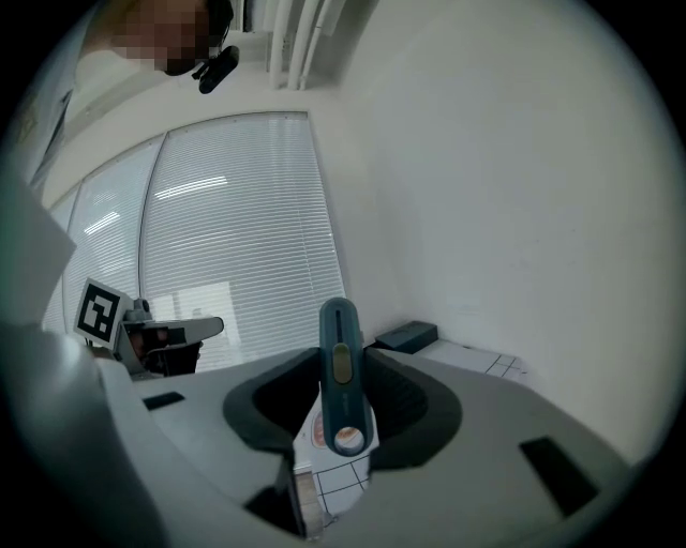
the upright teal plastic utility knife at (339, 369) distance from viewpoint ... 4 inches
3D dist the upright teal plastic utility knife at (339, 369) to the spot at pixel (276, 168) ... 40 inches
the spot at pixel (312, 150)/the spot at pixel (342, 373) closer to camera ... the spot at pixel (342, 373)
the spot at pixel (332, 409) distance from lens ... 3 inches
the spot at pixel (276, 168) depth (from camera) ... 31 inches
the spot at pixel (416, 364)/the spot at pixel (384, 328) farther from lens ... the spot at pixel (384, 328)
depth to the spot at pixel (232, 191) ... 28 inches
